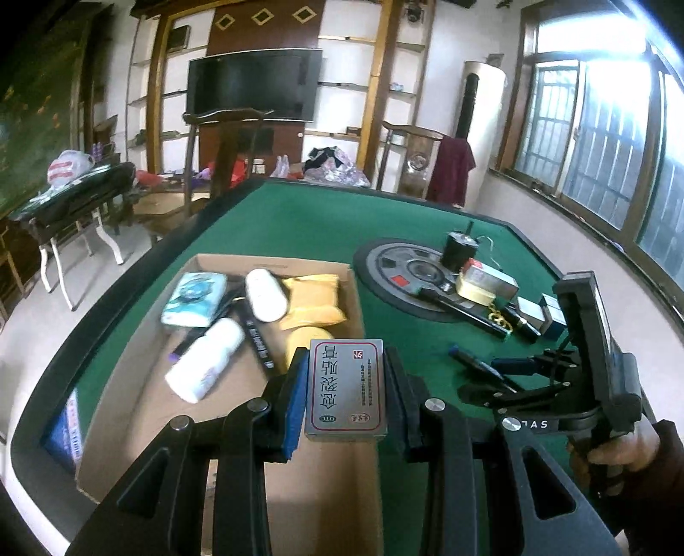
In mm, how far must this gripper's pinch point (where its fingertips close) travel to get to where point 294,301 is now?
137

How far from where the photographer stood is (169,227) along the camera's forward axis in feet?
3.16

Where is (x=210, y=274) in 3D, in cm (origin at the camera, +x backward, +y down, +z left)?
(-25.3, -1.7, 14.1)

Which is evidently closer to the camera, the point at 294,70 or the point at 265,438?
the point at 265,438

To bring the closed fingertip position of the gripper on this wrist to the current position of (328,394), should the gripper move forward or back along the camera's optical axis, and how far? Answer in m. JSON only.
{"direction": "back", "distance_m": 0.034}

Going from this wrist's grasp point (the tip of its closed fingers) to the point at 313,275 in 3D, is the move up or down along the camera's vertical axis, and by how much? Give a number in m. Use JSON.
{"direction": "up", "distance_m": 0.053}

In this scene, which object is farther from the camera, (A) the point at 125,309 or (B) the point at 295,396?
(A) the point at 125,309

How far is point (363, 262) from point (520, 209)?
5.435 ft

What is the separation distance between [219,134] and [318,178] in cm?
113.1

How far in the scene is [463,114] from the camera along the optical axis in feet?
4.81

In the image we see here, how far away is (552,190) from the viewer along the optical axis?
1.18 meters

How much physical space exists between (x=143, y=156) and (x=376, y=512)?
3.07m

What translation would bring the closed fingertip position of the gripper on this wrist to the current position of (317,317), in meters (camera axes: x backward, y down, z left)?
(-0.123, -0.008, 0.025)

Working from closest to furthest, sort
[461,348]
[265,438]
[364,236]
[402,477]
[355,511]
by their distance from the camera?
[265,438], [355,511], [402,477], [461,348], [364,236]

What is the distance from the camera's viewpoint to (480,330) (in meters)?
0.31

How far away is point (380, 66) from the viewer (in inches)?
59.27

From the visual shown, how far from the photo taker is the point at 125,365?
0.15m

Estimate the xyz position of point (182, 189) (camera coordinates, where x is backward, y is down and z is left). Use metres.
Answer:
(-1.776, -0.839, 1.348)

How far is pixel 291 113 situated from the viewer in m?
1.74

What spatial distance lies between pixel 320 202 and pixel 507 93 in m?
2.03

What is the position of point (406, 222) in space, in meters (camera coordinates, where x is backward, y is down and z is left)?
(-0.575, -0.155, -0.143)

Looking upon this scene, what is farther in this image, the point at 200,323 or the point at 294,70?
the point at 294,70

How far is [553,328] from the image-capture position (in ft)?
0.97

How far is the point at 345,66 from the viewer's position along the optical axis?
1561 mm

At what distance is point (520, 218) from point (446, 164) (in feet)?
2.47

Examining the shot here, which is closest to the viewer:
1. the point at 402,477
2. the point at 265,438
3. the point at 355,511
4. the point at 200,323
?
the point at 265,438

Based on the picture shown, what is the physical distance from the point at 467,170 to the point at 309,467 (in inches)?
55.17
